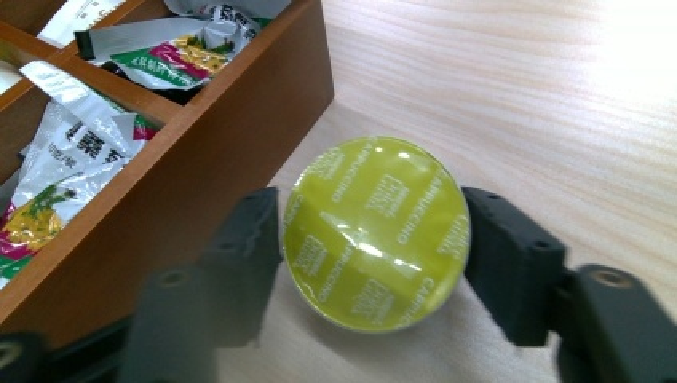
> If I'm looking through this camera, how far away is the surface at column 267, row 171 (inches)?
I'd estimate 5.6 in.
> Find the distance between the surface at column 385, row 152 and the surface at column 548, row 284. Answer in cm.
I get 4.4 cm.
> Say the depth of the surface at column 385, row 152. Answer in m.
0.085 m or so.
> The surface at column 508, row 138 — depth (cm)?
Roughly 14.5 cm from the viewpoint.
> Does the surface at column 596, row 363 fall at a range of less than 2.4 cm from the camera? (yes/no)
no
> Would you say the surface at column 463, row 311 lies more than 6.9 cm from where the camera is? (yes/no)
yes
